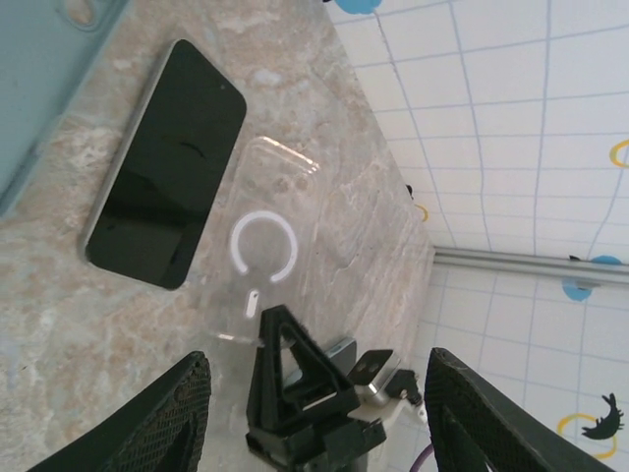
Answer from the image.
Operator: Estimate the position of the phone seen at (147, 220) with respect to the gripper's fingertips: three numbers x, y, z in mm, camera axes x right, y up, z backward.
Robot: [-98, 43, -129]
